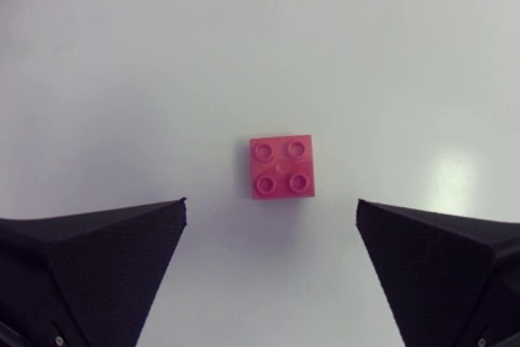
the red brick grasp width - 1.2 inches
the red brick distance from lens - 5.4 inches
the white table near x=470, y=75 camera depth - 6.1 inches
